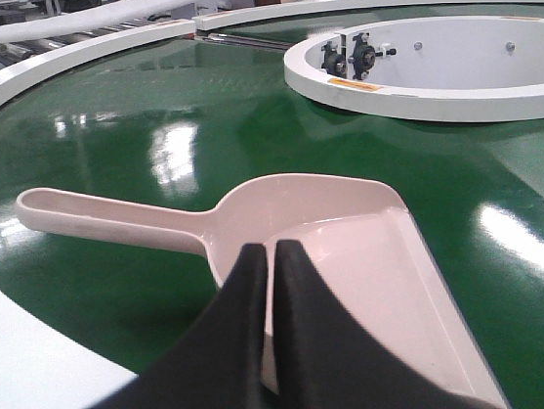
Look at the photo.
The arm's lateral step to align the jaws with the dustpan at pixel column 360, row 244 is 81 millimeters right.
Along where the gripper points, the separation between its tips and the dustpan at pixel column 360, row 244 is 243 millimeters.
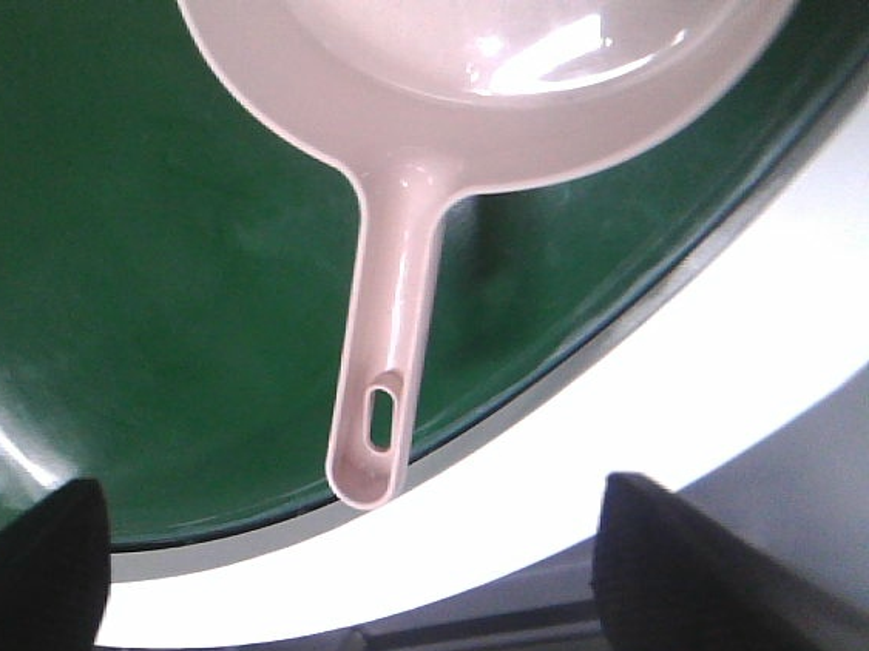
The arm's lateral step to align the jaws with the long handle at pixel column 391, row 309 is 17 millimeters right.
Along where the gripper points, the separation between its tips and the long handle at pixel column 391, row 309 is 160 millimeters.
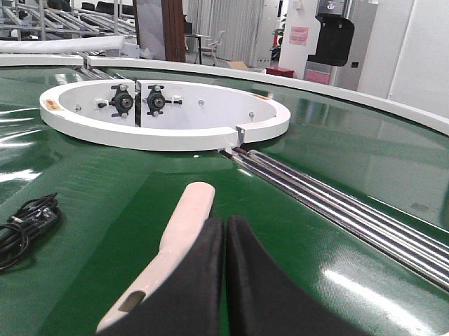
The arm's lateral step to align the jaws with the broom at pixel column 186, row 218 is 36 millimeters left.
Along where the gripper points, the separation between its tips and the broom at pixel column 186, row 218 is 209 millimeters.
